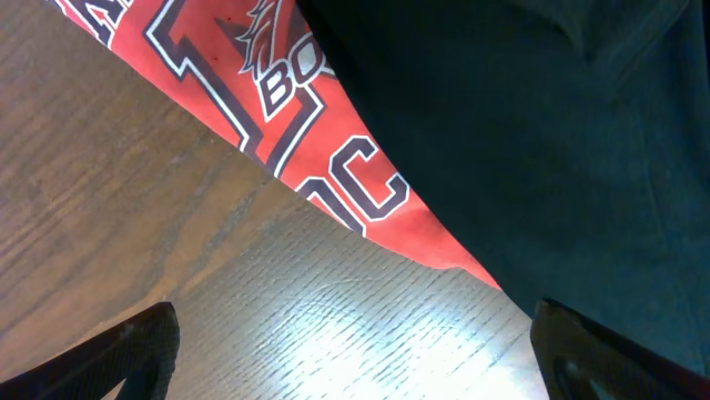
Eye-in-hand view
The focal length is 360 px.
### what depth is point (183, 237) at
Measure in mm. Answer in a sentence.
Point (183, 237) is at a depth of 215 mm.

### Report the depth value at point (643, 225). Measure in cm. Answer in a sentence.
Seen from the camera, point (643, 225) lies at a depth of 20.7 cm.

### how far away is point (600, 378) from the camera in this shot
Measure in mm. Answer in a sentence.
The z-distance from the camera to point (600, 378) is 68 mm.

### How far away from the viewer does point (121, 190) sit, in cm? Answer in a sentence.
The distance between the lens and point (121, 190) is 21.0 cm.

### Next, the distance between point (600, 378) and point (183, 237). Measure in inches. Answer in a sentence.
From point (600, 378) to point (183, 237) it is 8.2 in.

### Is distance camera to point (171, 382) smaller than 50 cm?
yes

